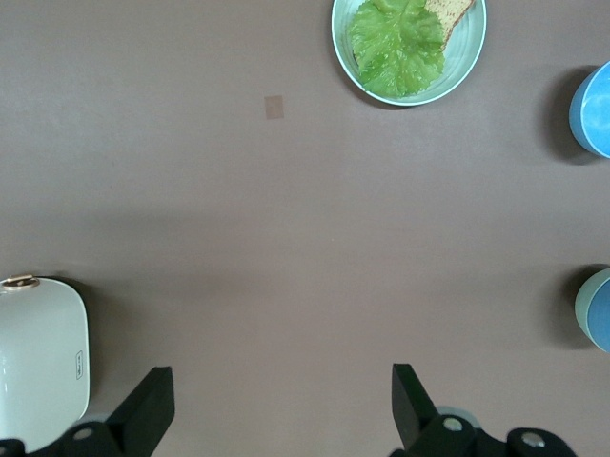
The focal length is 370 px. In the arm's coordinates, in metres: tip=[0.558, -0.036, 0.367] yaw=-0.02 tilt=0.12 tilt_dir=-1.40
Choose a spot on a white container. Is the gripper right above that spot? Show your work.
White container: at (37, 362)
Where the gripper would land: (294, 223)
Gap right in the image ~ -0.301 m
Gap up in the image ~ -0.135 m
Image right, in the arm's axes = (cos(yaw), sin(yaw)) = (cos(-0.02), sin(-0.02)) = (1.000, -0.020)
Image up, in the arm's axes = (-sin(yaw), cos(yaw)) = (0.020, 1.000)
Move = gap right * image right + gap up * image up = -0.301 * (1.000, -0.020) + (-0.135) * (0.020, 1.000) = (-0.304, -0.129) m
Goal = tip + move = (0.558, -0.036) + (-0.304, -0.129) = (0.254, -0.165) m
Distance to move = sqrt((-0.304)**2 + (-0.129)**2) = 0.330 m
Lined up (within 0.02 m)? 0.330 >= 0.02, so no
